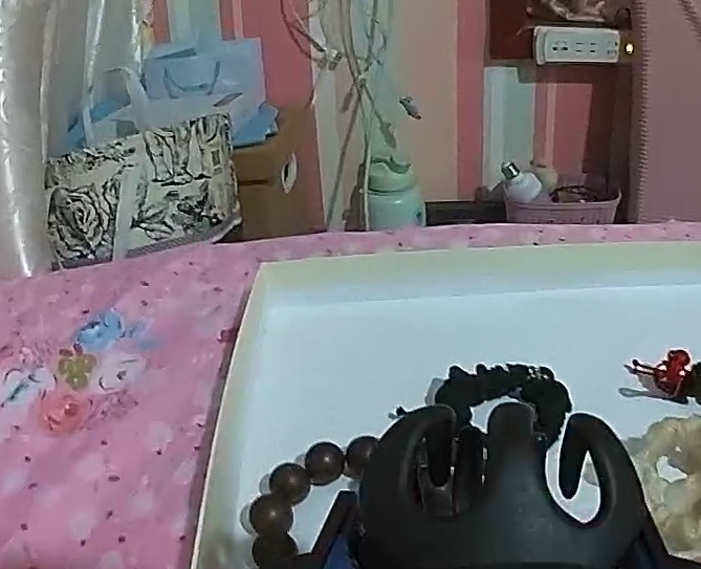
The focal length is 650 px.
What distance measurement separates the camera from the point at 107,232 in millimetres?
698

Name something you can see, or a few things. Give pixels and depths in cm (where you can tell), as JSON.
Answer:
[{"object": "brown bead bracelet", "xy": [296, 493]}, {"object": "black scrunchie", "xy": [503, 384], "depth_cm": 31.0}]

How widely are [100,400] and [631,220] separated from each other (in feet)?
2.964

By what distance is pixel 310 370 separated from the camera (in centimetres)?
35.8

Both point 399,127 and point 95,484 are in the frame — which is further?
point 399,127

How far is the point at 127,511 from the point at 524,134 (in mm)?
965

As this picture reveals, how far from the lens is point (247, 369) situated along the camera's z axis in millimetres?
341

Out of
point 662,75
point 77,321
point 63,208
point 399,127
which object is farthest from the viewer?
point 399,127

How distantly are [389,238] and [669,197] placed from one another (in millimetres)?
686

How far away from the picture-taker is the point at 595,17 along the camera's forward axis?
3.154 ft

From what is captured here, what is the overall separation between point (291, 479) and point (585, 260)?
23.7cm

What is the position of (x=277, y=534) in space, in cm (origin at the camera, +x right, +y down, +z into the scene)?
(-3.3, 10.0, 25.1)

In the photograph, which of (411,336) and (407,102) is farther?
(407,102)

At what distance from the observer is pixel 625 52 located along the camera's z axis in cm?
94.4

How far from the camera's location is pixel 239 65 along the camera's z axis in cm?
99.0

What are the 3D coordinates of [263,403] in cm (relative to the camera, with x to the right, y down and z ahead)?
(-4.7, 6.2, 33.7)

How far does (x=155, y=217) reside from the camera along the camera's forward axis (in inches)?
27.61

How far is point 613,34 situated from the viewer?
0.938m
